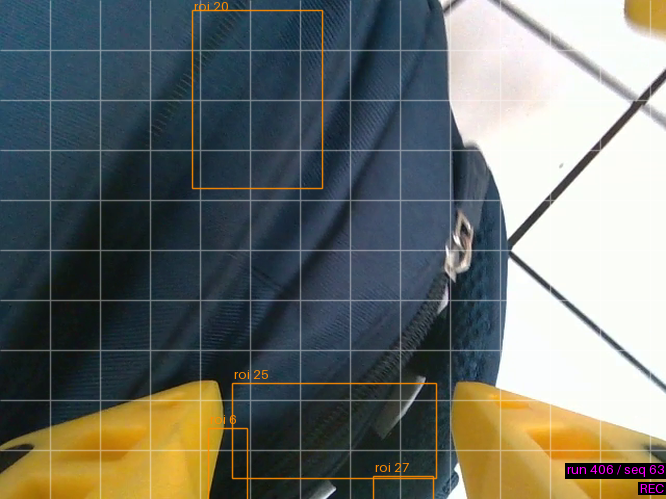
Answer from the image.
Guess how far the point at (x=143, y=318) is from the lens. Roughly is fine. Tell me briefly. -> Roughly 4 inches.
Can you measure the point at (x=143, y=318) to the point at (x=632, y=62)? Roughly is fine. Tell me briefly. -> Somewhere around 9 inches.
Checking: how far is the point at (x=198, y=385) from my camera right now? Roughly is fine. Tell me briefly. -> Somewhere near 3 inches.
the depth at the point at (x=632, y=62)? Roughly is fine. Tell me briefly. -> Depth: 8 inches.
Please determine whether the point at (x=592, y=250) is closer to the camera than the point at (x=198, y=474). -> No
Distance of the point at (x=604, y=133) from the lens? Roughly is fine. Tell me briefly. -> I'd say 7 inches.
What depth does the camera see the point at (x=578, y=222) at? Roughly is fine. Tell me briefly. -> I'd say 7 inches.
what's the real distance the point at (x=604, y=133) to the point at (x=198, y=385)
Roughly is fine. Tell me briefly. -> Just about 8 inches.
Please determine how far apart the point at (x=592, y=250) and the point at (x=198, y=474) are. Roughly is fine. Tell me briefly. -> Looks like 7 inches.
